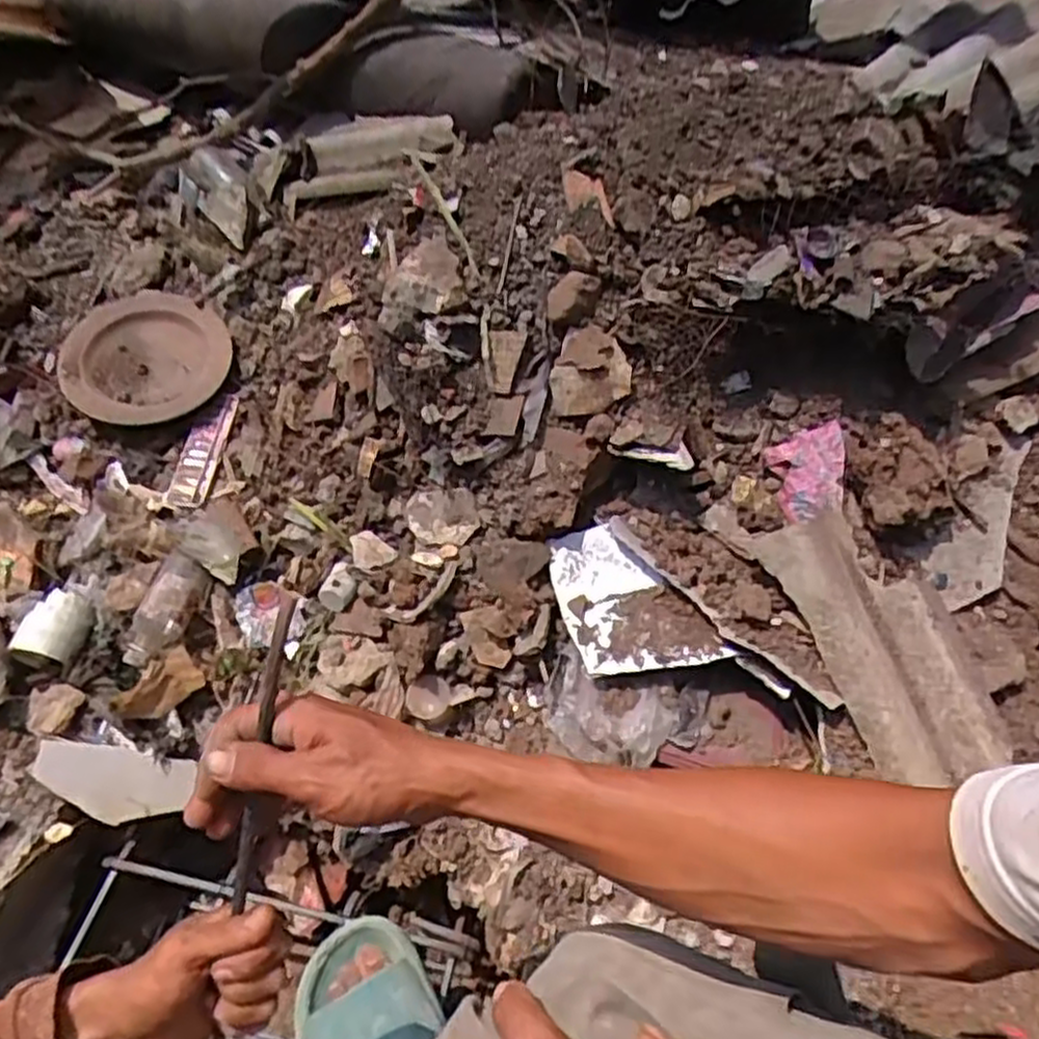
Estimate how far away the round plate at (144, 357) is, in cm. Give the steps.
Edges: (57, 357), (232, 357)
True size: about 21.0 cm
Apparent size = 232 - 57 = 175 px
Focal length: about 800 px
Distance from the camera = focal length * true size / apparent size = 800 * 21.0 / 175 = 96.0 cm
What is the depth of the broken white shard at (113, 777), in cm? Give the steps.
Edges: (30, 769), (188, 801)
True size: about 16.5 cm
Apparent size = sqrt((188 - 30)^2 + (801 - 769)^2) = 161 px
Distance from the camera = focal length * true size / apparent size = 800 * 16.5 / 161 = 82.0 cm
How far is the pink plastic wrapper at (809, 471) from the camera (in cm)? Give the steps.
Edges: (805, 429), (833, 511)
True size: about 8.2 cm
Apparent size = sqrt((833 - 805)^2 + (511 - 429)^2) = 87 px
Distance from the camera = focal length * true size / apparent size = 800 * 8.2 / 87 = 75.4 cm
